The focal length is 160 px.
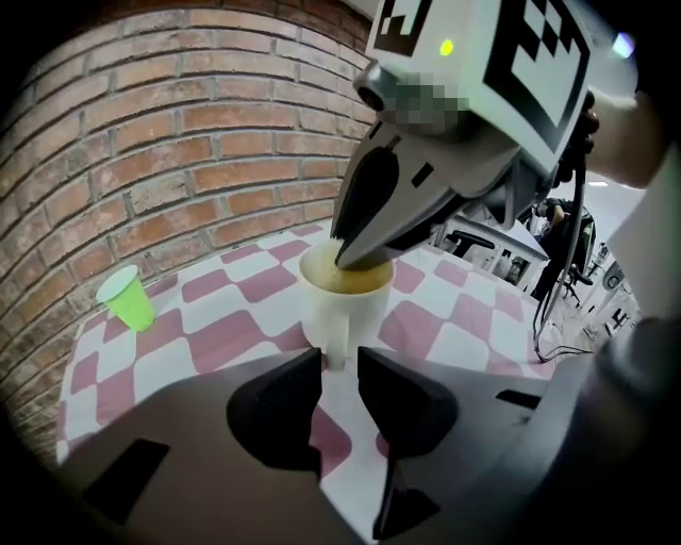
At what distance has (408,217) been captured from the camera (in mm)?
74

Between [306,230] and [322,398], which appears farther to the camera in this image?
[306,230]

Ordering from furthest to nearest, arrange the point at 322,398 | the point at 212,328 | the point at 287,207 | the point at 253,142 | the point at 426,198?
the point at 287,207, the point at 253,142, the point at 212,328, the point at 322,398, the point at 426,198

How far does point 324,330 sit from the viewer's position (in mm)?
132

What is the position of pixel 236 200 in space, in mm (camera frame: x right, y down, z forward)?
(-225, -153, 295)

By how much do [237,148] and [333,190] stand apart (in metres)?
0.291

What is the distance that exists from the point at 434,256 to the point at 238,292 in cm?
41.2

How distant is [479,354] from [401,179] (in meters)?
0.226

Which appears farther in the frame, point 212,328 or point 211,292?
point 211,292

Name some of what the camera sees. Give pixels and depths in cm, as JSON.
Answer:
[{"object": "cream cup", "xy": [343, 302], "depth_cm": 11.6}]

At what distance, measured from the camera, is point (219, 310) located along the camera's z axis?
0.637 ft

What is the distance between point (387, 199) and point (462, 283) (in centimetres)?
28.8

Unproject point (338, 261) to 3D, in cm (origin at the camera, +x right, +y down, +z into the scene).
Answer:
(-0.2, -0.9, 13.2)

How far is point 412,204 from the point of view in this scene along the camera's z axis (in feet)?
0.233

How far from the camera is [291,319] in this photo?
0.642 ft

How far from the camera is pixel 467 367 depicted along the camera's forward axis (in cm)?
14.4

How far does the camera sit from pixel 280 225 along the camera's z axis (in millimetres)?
398

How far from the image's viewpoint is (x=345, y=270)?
0.137 meters
